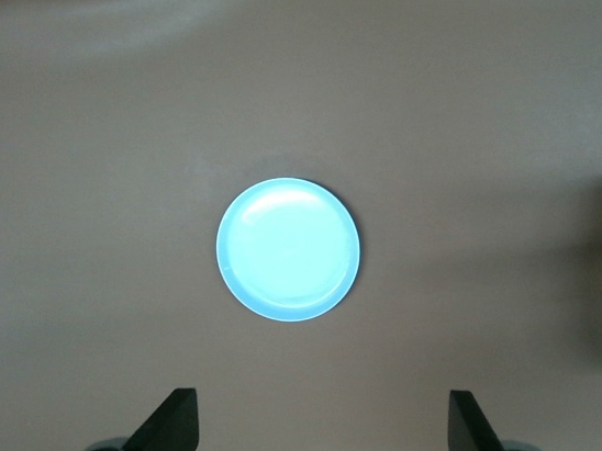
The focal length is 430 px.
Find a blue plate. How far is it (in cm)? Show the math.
Pixel: (288, 248)
Edges: (216, 249), (360, 249)
Size in pixels = 360 − 216 = 144 px
Real size ≈ 18.7 cm
Distance from the camera = focal length × real size / size in pixels = 430 × 18.7 / 144 = 55.8 cm
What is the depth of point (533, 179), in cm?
52.3
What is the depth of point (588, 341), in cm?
54.8
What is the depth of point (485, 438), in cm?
11.7
